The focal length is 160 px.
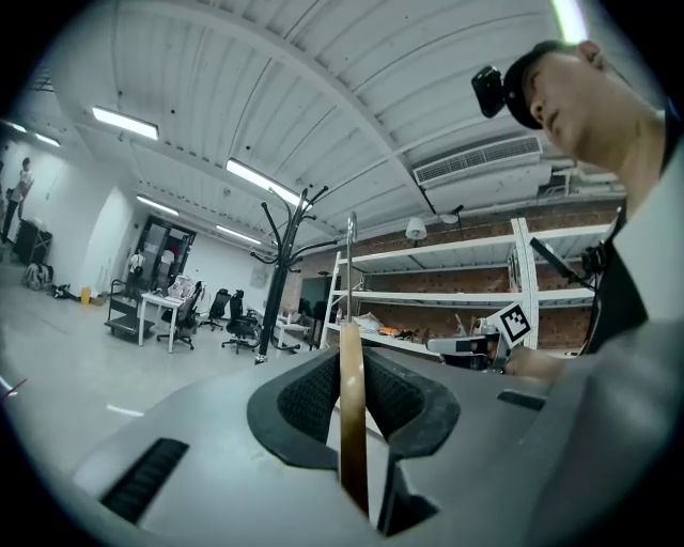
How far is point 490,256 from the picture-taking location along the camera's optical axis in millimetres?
1198

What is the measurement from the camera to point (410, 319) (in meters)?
1.882

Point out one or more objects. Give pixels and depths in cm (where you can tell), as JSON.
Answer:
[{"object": "black coat rack", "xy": [281, 267], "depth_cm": 61.0}, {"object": "wooden clothes hanger", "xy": [353, 427]}]

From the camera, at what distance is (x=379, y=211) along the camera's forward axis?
2550 mm

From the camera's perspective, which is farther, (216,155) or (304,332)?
(304,332)

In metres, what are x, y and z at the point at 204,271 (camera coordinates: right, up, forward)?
(-4.257, 0.014, 4.081)

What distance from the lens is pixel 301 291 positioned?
10.283ft

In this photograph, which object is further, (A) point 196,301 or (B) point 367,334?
(A) point 196,301

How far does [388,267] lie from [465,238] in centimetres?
102.8

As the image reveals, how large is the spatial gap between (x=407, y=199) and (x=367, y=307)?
171.4 cm

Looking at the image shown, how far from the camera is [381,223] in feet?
9.556

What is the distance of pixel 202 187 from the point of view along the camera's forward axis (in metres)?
2.396

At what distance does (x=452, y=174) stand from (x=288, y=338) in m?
4.112

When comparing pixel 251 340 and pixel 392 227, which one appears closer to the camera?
pixel 392 227

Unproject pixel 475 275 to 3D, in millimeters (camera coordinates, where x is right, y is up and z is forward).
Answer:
(1439, -30, 1480)

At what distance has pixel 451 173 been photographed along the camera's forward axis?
4.037ft

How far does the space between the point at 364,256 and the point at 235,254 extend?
185.37 inches

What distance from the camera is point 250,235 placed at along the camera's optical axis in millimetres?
3951
